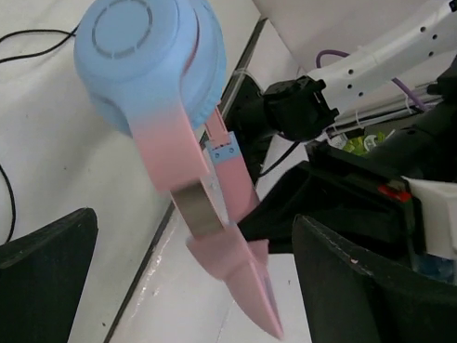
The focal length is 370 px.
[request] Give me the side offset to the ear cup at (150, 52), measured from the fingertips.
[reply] 0.9in left
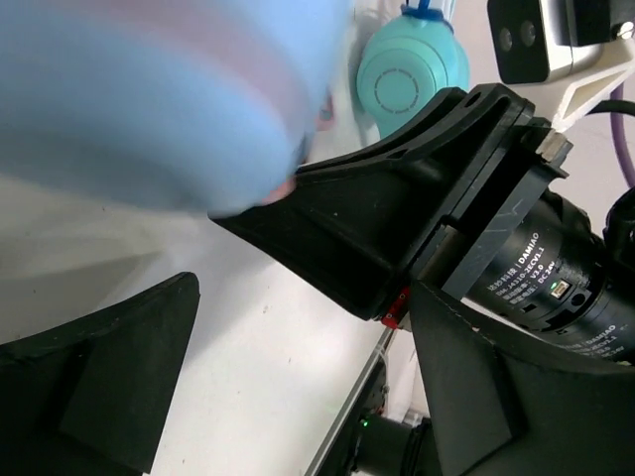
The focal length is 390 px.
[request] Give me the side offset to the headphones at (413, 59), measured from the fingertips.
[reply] 2.8in right
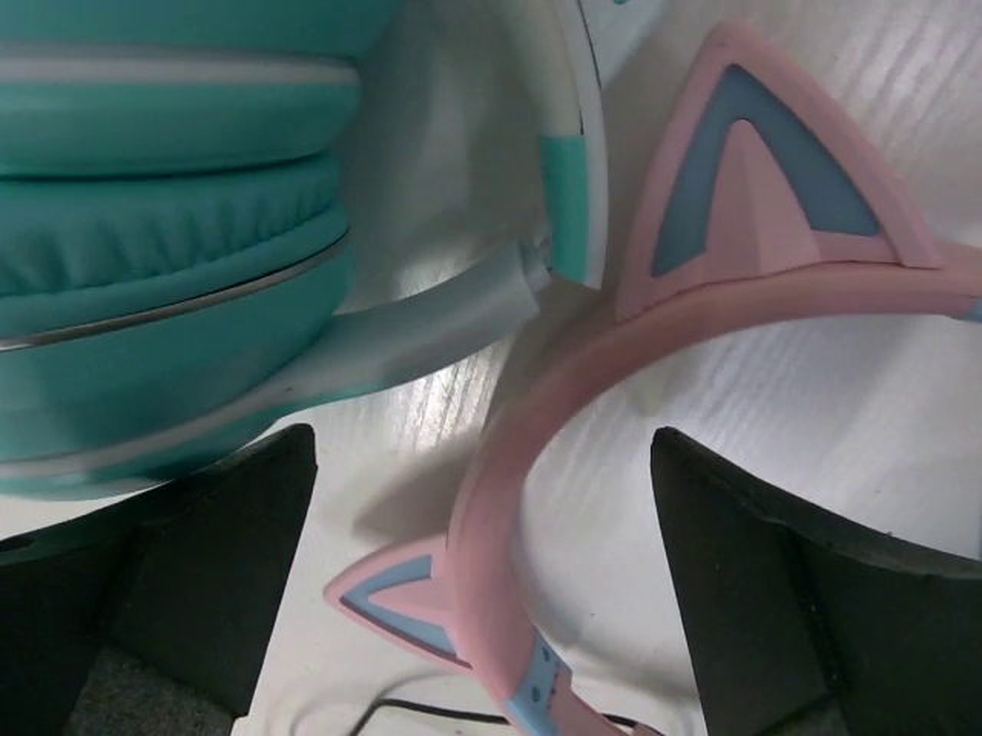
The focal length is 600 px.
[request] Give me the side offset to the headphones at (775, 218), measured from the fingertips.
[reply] 2.0in right
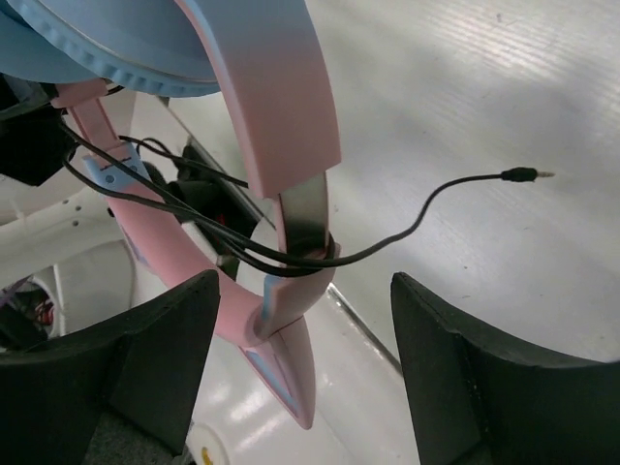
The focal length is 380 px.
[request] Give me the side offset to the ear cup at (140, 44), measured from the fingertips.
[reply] 1.4in left
